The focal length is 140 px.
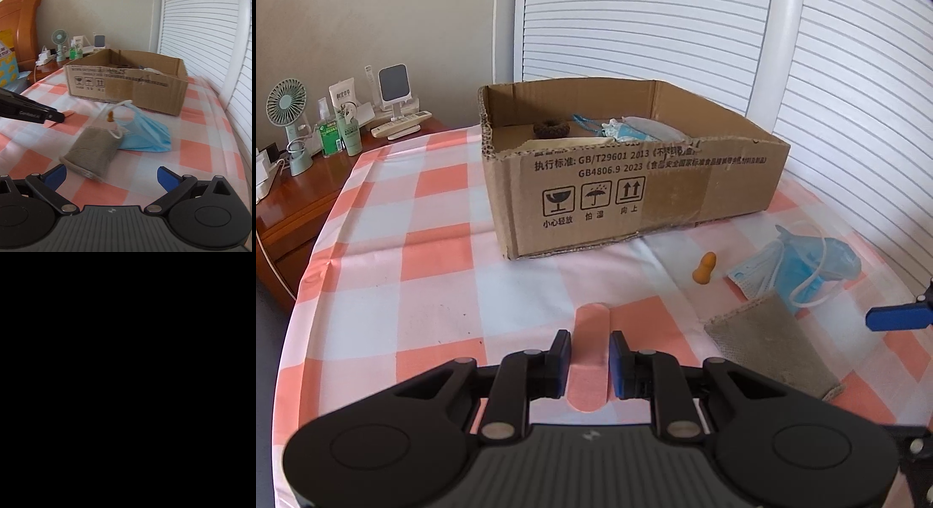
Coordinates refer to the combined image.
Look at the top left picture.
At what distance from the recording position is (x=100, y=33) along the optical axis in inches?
34.48

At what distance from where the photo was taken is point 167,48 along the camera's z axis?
820 mm

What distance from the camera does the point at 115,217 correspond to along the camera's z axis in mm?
50

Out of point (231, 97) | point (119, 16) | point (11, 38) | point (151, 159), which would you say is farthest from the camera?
point (119, 16)

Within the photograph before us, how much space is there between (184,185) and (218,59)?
1.718 feet

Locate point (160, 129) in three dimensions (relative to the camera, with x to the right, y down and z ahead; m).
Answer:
(0.046, 0.004, 0.190)

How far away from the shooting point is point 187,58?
619 mm

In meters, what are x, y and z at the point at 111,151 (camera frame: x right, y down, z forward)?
(-0.019, 0.034, 0.190)

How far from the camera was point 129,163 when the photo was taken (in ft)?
0.626

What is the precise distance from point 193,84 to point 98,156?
40.2 cm

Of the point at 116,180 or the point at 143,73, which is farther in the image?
the point at 143,73

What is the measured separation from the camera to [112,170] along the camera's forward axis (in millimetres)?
181

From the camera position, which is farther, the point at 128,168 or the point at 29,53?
the point at 29,53

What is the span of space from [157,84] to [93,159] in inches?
6.59

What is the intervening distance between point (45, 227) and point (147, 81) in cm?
25.0

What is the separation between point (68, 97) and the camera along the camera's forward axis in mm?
320

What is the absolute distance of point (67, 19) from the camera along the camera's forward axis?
2.485 feet

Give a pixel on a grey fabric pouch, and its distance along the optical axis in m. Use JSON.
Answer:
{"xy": [93, 151], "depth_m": 0.182}
